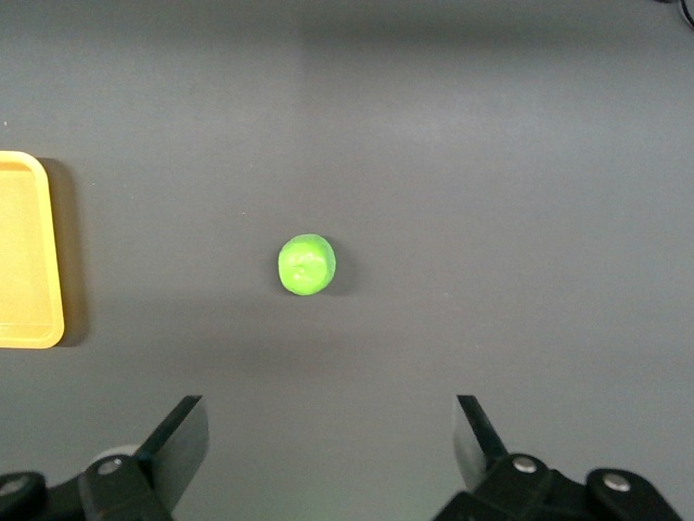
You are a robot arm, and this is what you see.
Find the distance between the apple at x=307, y=265 and the camera. No need to be exact. Tell me briefly.
50 cm, roughly.
Estimate the real-world distance between the surface at x=163, y=172 and the surface at x=605, y=37. No need to be exact. Tell me briefly.
About 58 cm.
Say how far the surface at x=190, y=174 is from the surface at x=386, y=405. No need to be exact. Tell me briefly.
About 42 cm apart.
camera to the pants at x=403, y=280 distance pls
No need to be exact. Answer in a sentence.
I can't tell, because I don't see any pants.
